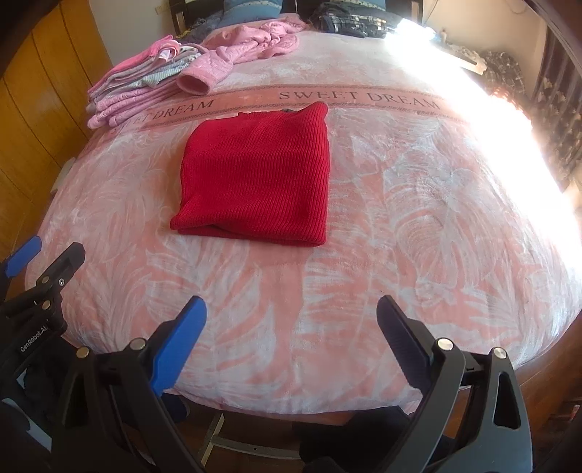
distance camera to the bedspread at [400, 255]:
0.255 m
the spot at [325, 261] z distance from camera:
0.260 m
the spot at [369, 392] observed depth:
0.183 m
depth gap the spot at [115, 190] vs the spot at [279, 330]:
0.135 m
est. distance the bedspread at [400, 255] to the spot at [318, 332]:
0.137 m
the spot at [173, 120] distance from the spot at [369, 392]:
0.668 m
